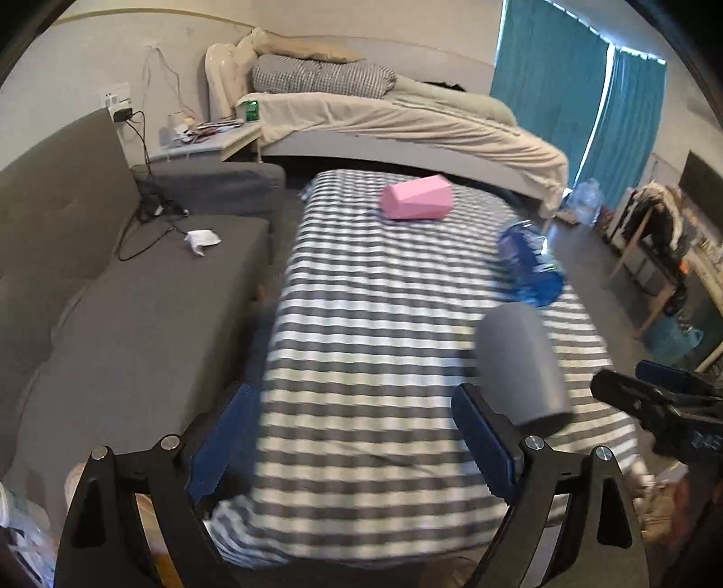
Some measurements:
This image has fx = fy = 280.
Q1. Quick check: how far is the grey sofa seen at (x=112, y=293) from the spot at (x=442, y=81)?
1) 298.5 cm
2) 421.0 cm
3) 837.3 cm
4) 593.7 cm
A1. 1

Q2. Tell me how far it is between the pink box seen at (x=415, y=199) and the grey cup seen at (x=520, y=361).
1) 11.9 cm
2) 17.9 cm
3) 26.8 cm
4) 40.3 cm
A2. 3

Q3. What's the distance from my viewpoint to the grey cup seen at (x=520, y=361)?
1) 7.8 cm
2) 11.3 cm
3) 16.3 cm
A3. 3

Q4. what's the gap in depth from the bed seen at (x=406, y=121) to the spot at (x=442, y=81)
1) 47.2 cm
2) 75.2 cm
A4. 2

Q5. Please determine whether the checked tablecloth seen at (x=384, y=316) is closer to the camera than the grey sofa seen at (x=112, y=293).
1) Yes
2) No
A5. 1

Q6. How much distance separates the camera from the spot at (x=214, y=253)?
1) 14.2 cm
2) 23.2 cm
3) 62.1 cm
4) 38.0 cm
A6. 3

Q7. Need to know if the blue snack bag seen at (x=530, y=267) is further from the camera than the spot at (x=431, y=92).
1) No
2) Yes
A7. 1

